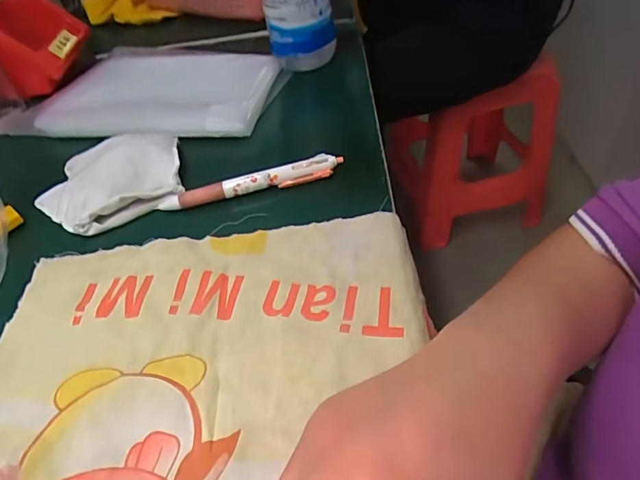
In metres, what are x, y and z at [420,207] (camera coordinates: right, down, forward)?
(0.255, -0.083, 1.166)

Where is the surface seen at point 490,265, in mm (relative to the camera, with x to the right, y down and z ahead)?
(516, 76, 1386)

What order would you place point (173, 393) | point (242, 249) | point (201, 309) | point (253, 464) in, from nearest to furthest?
1. point (253, 464)
2. point (173, 393)
3. point (201, 309)
4. point (242, 249)

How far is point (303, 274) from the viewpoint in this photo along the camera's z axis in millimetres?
291

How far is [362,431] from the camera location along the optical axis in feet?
0.51

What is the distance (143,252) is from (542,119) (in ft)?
3.48

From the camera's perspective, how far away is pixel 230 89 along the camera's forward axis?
43.4 cm

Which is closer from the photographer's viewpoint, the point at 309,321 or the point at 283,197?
the point at 309,321

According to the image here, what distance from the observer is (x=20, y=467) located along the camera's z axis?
0.23 metres

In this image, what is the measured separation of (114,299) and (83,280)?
0.04 metres

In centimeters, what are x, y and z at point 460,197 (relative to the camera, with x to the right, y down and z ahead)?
(36.0, -10.9, 117.3)

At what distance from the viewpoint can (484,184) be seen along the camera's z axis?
46.00 inches

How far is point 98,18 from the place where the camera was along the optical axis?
70.1 cm

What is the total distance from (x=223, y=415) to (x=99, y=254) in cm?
16.6

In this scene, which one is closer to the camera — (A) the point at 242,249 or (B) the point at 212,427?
(B) the point at 212,427

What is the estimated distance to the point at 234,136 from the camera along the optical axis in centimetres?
40.9

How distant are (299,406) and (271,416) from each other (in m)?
0.01

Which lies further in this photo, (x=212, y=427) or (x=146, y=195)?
(x=146, y=195)

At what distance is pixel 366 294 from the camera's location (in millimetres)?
276

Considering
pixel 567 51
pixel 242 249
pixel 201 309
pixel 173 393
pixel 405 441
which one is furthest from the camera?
pixel 567 51

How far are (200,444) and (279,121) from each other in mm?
312

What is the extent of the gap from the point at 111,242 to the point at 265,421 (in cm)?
18.8

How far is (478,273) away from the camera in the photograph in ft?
4.59
